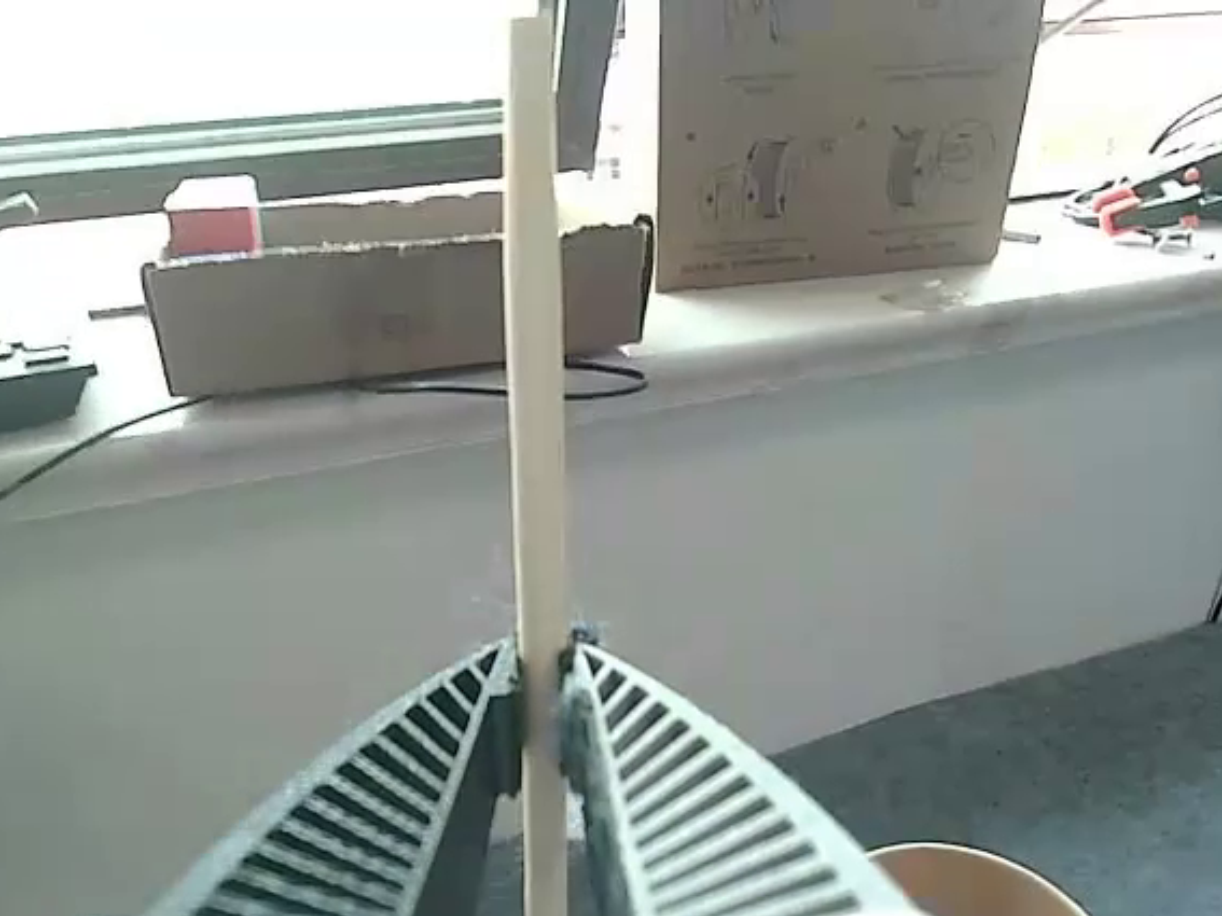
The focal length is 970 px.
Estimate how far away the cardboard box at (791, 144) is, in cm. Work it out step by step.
True span ≈ 17.8 cm
Endpoints: (645, 144), (1016, 144)
Apparent span = 1016 - 645 = 371 px
Depth = focal length × true span / apparent span = 970 × 17.8 / 371 = 46.5 cm
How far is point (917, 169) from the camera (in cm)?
45.2
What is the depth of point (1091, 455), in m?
0.554
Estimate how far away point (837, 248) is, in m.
0.462
